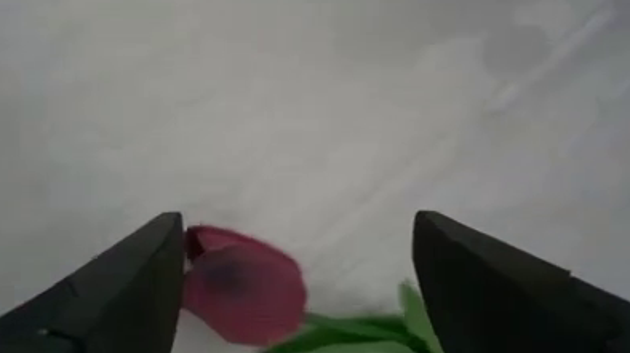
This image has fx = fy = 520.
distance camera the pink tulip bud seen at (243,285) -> About 16.5 cm.
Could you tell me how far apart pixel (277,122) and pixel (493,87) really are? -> About 12.4 cm.
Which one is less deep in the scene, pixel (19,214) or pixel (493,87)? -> Pixel (19,214).
